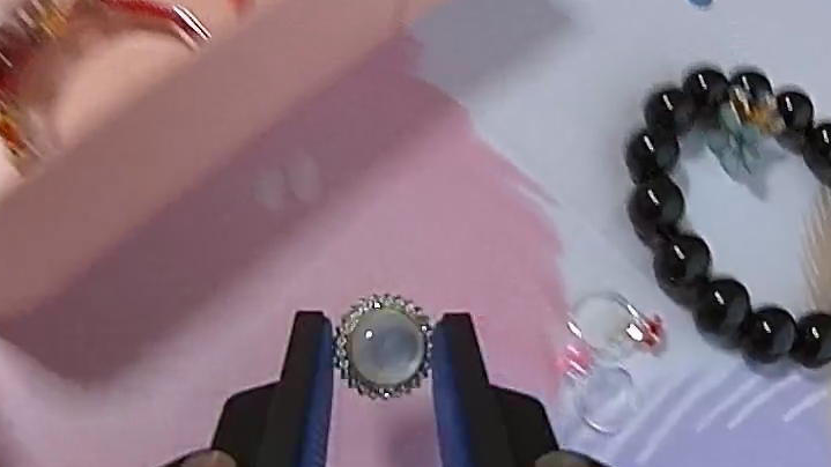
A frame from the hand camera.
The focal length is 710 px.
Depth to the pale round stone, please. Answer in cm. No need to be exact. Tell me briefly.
From the lens, the pale round stone is about 13 cm away.
